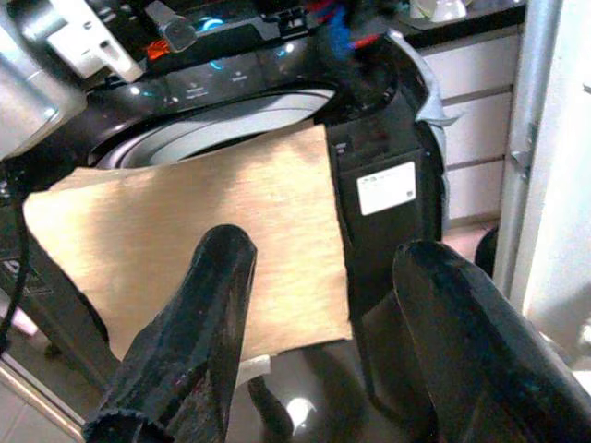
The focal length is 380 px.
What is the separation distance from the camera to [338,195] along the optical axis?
0.394 meters

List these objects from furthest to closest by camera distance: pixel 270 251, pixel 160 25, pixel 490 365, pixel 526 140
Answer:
1. pixel 270 251
2. pixel 526 140
3. pixel 160 25
4. pixel 490 365

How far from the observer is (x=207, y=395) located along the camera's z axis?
0.060m

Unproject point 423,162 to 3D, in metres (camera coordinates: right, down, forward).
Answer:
(0.137, -0.057, 0.396)

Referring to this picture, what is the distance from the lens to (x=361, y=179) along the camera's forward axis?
0.389 metres

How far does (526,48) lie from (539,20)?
2.2 cm

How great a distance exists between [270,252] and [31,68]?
0.928ft

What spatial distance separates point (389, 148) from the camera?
0.380 meters

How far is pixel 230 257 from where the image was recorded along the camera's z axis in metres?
0.085

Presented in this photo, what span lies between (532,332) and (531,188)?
12.77 inches

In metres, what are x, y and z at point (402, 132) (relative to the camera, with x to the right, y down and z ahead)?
(0.109, -0.085, 0.377)

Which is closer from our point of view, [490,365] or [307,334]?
[490,365]

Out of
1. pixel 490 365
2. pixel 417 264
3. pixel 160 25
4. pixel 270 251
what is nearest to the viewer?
pixel 490 365

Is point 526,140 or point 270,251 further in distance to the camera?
point 270,251

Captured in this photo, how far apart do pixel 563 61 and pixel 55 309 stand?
0.585 m

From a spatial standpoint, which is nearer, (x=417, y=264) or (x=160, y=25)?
(x=417, y=264)

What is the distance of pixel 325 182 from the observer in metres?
0.385

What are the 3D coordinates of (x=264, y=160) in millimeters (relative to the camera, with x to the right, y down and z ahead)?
(-30, -56, 372)

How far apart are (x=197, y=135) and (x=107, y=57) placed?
0.633 meters

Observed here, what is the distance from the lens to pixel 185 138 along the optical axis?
791mm

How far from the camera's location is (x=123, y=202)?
389 mm

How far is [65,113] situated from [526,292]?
1.403 feet

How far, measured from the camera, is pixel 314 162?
37.6 cm
